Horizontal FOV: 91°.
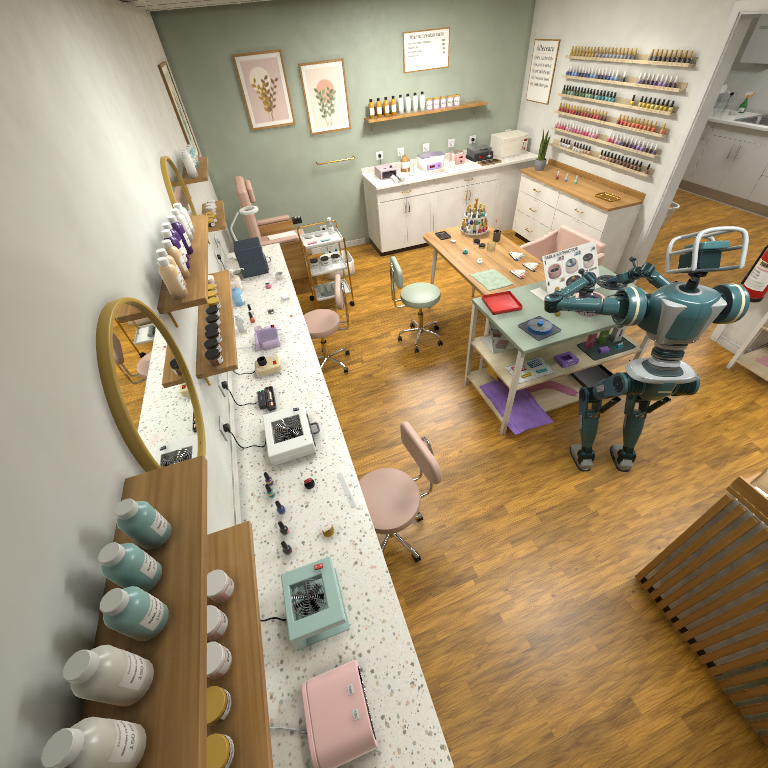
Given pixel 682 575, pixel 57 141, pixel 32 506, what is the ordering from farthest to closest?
pixel 682 575 > pixel 57 141 > pixel 32 506

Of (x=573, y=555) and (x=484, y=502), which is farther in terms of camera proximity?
(x=484, y=502)

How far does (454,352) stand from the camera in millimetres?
3373

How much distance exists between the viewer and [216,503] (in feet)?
4.273

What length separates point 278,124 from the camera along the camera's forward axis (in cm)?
396.0

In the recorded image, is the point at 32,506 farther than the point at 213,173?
No

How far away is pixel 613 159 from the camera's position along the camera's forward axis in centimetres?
360.9

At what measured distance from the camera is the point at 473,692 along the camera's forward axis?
5.558ft

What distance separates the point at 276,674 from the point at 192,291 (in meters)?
1.277

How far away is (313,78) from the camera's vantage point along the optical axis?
3.814 m

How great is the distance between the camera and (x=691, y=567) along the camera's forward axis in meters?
1.604

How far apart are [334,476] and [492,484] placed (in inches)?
48.67

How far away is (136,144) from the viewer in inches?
63.38

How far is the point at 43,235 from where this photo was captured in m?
0.752

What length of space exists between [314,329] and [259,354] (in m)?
0.733

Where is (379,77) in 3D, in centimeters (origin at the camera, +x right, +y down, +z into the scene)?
(-4.8, -325.5, 399.5)

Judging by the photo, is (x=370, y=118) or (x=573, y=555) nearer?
(x=573, y=555)

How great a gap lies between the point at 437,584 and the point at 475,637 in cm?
29.2

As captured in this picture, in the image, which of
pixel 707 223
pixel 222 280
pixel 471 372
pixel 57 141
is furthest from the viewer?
pixel 707 223

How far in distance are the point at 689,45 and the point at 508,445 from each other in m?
3.297

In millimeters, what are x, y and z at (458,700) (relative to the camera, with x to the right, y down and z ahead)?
(332, 1412, 1678)

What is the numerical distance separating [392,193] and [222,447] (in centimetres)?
372.5

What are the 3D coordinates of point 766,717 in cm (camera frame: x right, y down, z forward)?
(150.2, 130.9, 147.7)
